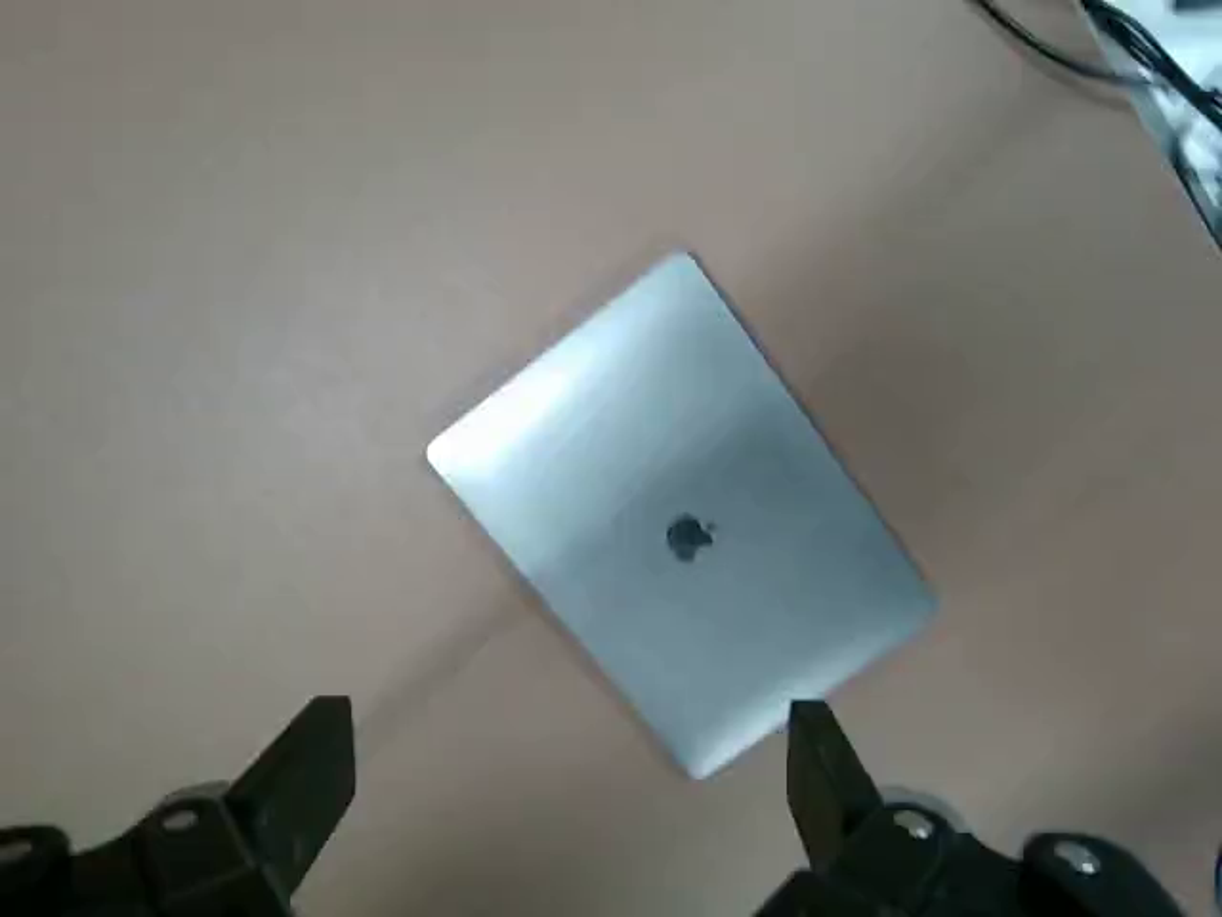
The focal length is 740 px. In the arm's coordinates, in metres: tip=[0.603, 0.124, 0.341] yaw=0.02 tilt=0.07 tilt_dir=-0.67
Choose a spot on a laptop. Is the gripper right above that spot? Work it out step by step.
Laptop: at (682, 518)
Spot straight below the gripper: (584, 459)
Offset right in the image ≈ 0.065 m
Offset up in the image ≈ -0.041 m
Image right, in the arm's axes = (cos(yaw), sin(yaw)) = (cos(0.02), sin(0.02)) = (1.000, 0.020)
Image up, in the arm's axes = (-sin(yaw), cos(yaw)) = (-0.020, 1.000)
Move = offset right × image right + offset up × image up = 0.065 × (1.000, 0.020) + (-0.041) × (-0.020, 1.000) = (0.066, -0.040) m
New position = tip + move = (0.603, 0.124) + (0.066, -0.040) = (0.669, 0.084) m
Distance to move = √(0.066² + (-0.040)²) = 0.077 m
Lined up (within 0.02 m)? 0.077 ≥ 0.02, so no
